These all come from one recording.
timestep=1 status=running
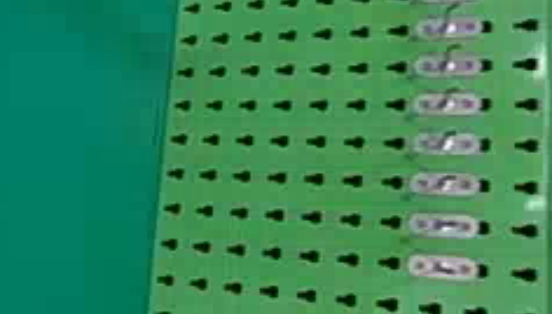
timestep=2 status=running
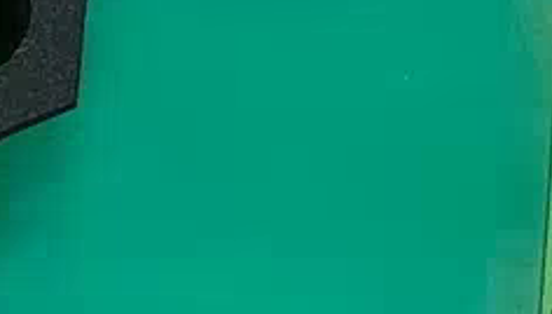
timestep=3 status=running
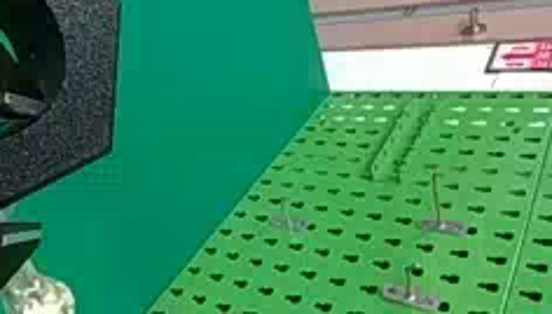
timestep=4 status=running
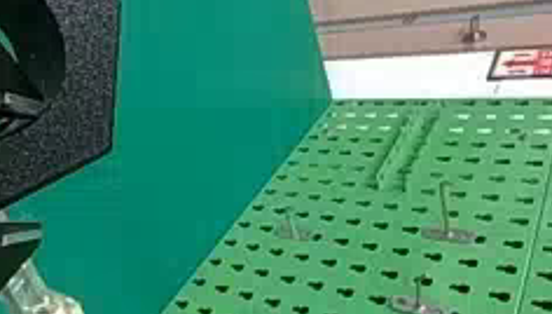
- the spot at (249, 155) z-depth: 39 inches
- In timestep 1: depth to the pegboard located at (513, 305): 23 inches
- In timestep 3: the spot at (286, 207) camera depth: 37 inches
